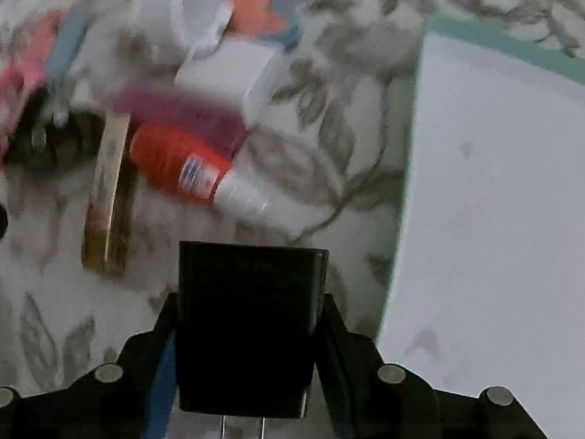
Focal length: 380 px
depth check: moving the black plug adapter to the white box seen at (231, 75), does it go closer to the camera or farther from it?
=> farther
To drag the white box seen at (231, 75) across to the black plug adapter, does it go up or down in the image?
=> down
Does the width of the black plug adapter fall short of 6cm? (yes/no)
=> Yes
